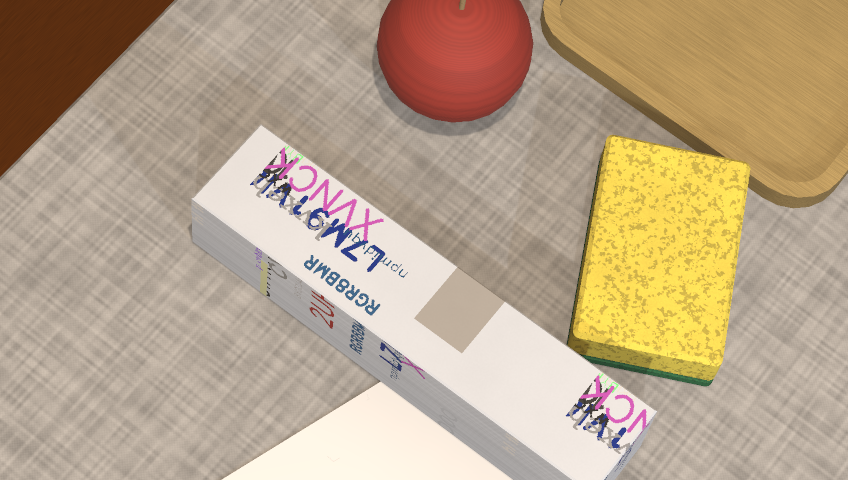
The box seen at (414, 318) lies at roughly 941 millimeters from the camera.
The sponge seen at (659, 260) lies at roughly 982 millimeters from the camera.
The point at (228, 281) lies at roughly 990 millimeters from the camera.
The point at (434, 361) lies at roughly 934 millimeters from the camera.
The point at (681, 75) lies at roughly 1047 millimeters from the camera.
